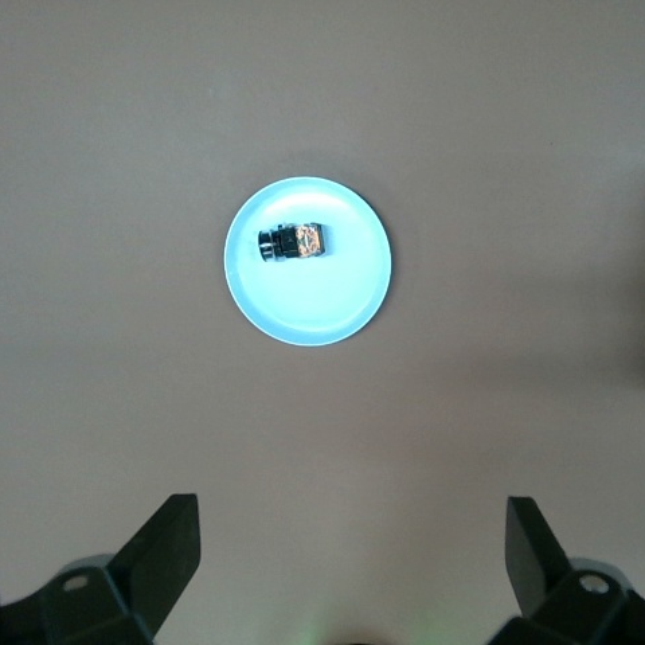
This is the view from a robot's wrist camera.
- Need to align with the blue plate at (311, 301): what's my horizontal and vertical correction?
a: 8cm to the left and 5cm up
b: 8cm to the right and 5cm up
c: 8cm to the right and 5cm down
d: 8cm to the left and 5cm down
- a
- Would moving the gripper 20cm in its pointing direction leave it still before the blue plate?
a: Yes
b: No
- a
